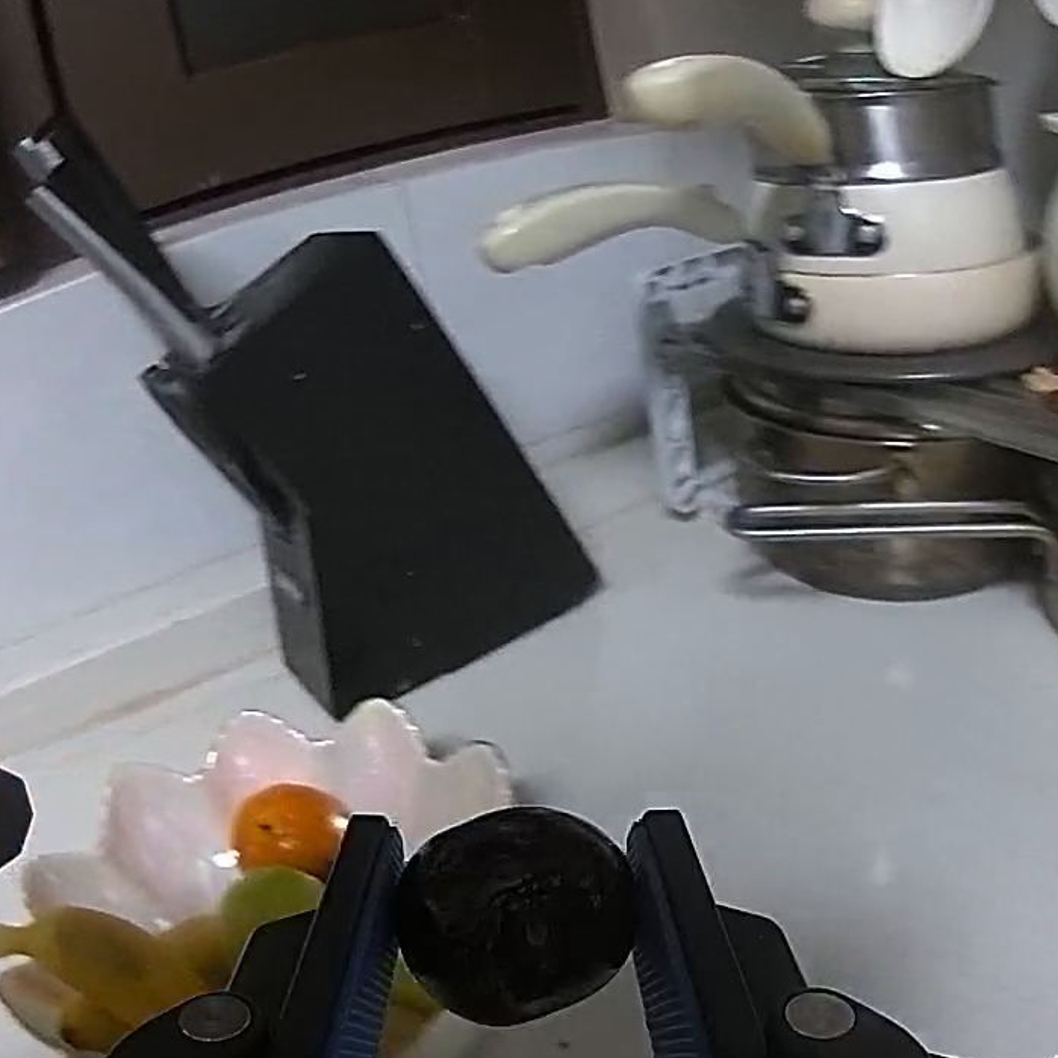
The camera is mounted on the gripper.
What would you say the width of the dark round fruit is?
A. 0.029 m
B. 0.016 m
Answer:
A
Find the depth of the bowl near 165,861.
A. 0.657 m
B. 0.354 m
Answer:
B
